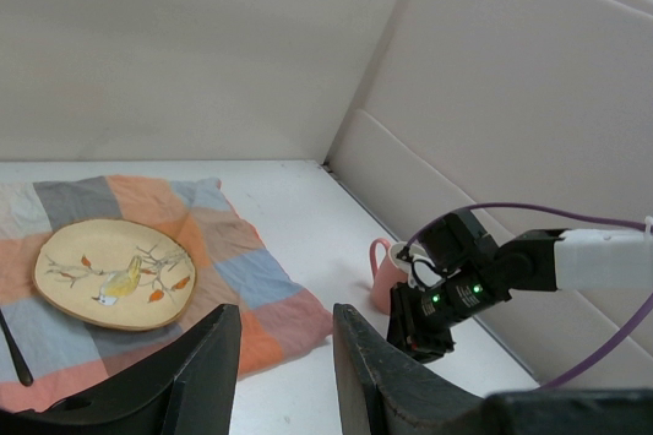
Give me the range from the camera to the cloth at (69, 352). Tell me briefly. Estimated at 510 mm.
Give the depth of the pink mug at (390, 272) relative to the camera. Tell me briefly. Depth: 749 mm.
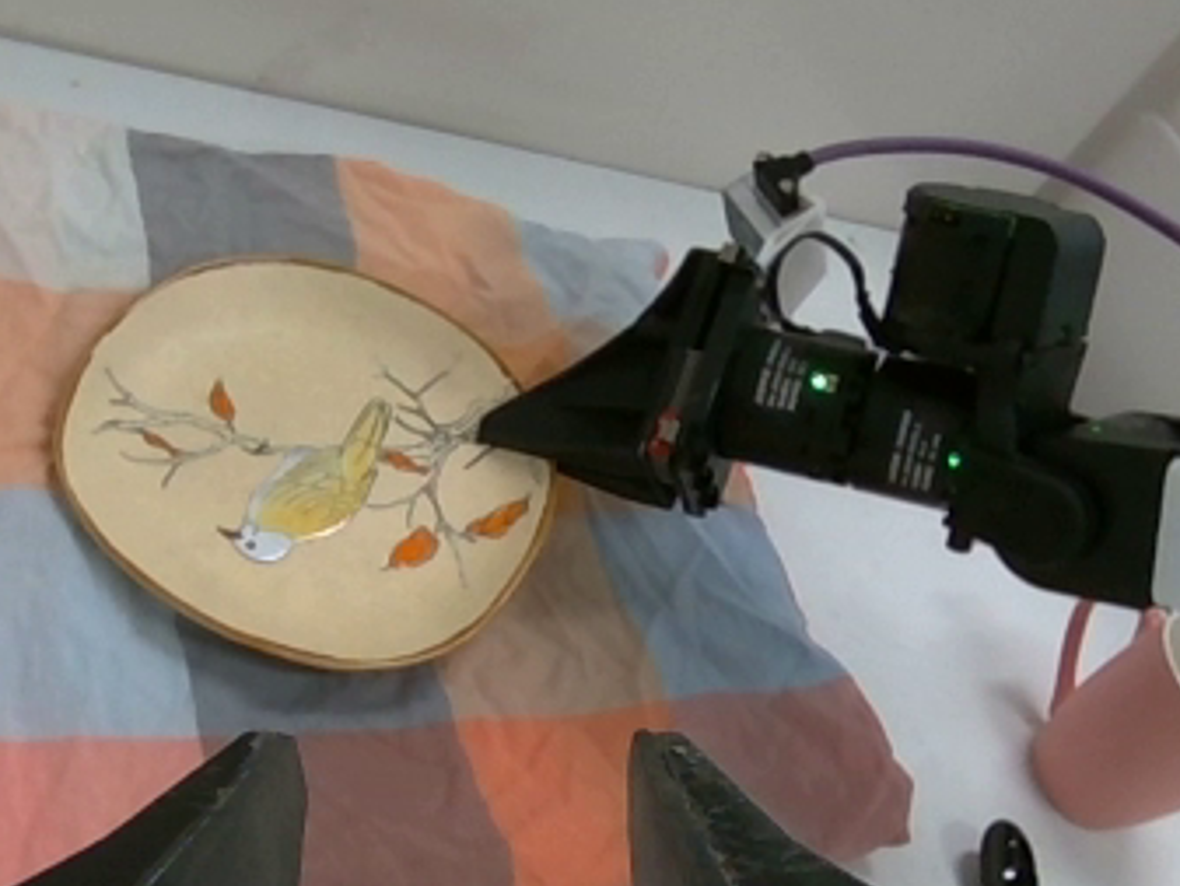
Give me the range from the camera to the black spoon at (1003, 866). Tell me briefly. Estimated at 624 mm.
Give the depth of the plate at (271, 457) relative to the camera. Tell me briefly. Depth: 563 mm.
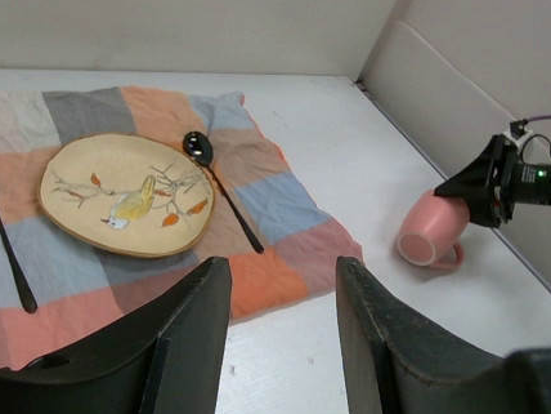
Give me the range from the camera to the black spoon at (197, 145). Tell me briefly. Estimated at 686 mm.
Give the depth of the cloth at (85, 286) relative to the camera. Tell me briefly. Depth: 493 mm.
